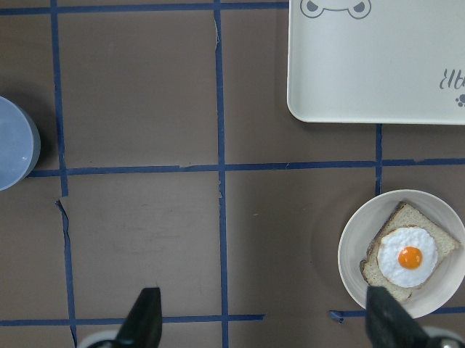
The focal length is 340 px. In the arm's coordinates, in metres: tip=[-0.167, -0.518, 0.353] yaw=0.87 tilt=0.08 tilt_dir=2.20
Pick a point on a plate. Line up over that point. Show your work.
Plate: at (368, 219)
Going straight down, the gripper lands at: (240, 205)
Offset right in the picture ≈ 0.196 m
Offset up in the picture ≈ -0.024 m
Picture right, in the arm's axes = (cos(yaw), sin(yaw)) = (cos(0.87), sin(0.87)) = (0.645, 0.764)
Picture up, in the arm's axes = (-sin(yaw), cos(yaw)) = (-0.764, 0.645)
Move = offset right × picture right + offset up × picture up = 0.196 × (0.645, 0.764) + (-0.024) × (-0.764, 0.645) = (0.145, 0.134) m
Target = tip + move = (-0.167, -0.518) + (0.145, 0.134) = (-0.022, -0.384) m
Distance to move = √(0.145² + 0.134²) = 0.197 m
Already lined up (within 0.02 m)? 0.197 ≥ 0.02, so no
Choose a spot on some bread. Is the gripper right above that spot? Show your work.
Bread: at (405, 215)
Going straight down, the gripper lands at: (240, 205)
Offset right in the picture ≈ 0.245 m
Offset up in the picture ≈ -0.018 m
Picture right, in the arm's axes = (cos(yaw), sin(yaw)) = (cos(0.87), sin(0.87)) = (0.645, 0.764)
Picture up, in the arm's axes = (-sin(yaw), cos(yaw)) = (-0.764, 0.645)
Move = offset right × picture right + offset up × picture up = 0.245 × (0.645, 0.764) + (-0.018) × (-0.764, 0.645) = (0.172, 0.176) m
Target = tip + move = (-0.167, -0.518) + (0.172, 0.176) = (0.005, -0.342) m
Distance to move = √(0.172² + 0.176²) = 0.246 m
Lined up (within 0.02 m)? 0.246 ≥ 0.02, so no
